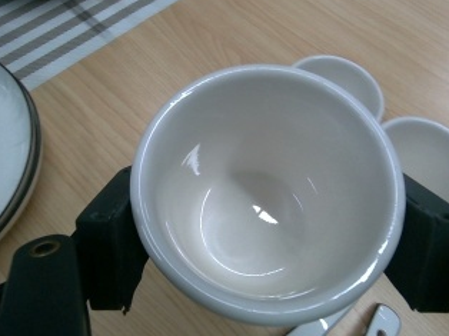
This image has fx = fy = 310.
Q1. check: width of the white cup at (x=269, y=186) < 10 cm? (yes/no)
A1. yes

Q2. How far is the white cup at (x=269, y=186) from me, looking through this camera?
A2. Looks like 9.7 cm.

